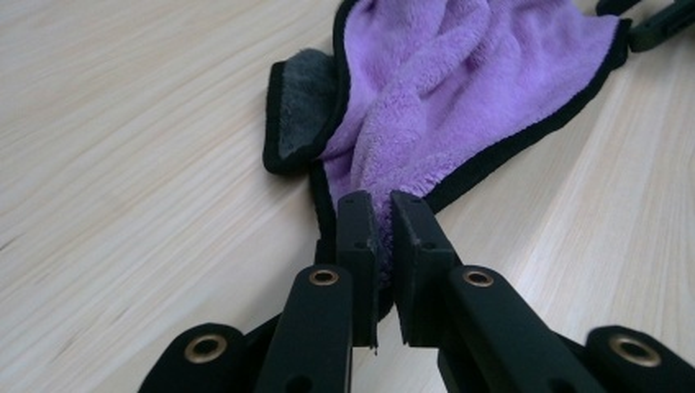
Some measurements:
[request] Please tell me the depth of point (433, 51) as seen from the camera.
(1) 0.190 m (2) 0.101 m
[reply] 1
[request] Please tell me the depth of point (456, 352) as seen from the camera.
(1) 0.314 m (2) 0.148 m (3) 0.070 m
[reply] 3
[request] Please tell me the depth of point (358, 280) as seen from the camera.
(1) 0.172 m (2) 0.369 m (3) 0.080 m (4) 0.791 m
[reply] 3
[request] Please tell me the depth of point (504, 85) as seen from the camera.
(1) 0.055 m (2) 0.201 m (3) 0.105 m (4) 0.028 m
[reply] 2
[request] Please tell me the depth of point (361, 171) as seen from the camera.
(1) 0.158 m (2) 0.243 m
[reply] 1
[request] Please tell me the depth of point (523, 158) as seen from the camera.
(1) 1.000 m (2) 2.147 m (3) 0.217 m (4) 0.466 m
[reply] 3
